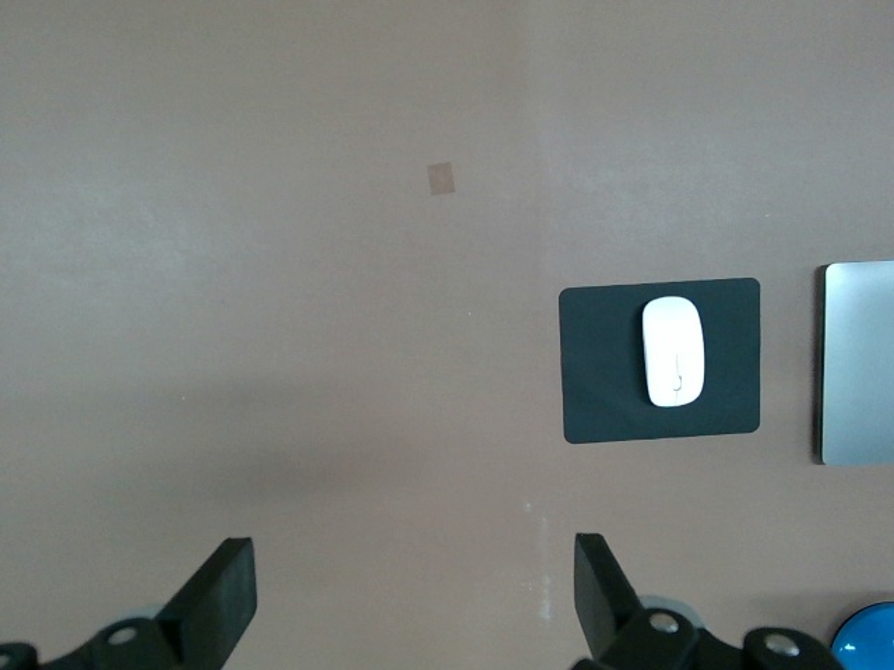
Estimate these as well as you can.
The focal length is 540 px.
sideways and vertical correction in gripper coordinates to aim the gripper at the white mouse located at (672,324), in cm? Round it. 23 right, 5 up
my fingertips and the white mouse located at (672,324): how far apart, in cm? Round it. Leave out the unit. 44
